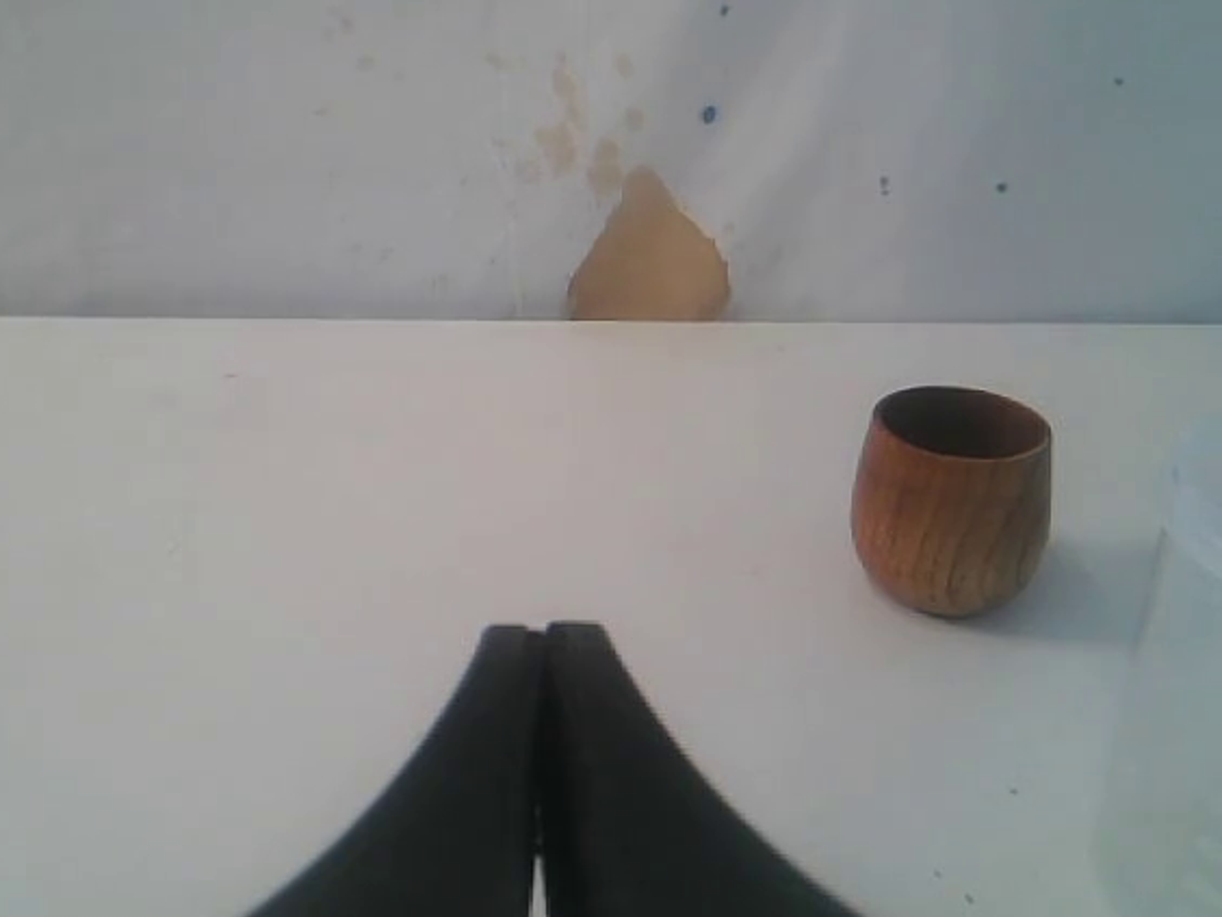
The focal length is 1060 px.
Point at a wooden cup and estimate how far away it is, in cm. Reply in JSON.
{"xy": [952, 499], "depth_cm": 39.9}
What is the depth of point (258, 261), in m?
0.779
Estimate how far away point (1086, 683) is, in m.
0.399
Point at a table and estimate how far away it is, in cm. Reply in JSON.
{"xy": [163, 579], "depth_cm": 46.9}
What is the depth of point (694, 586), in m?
0.458
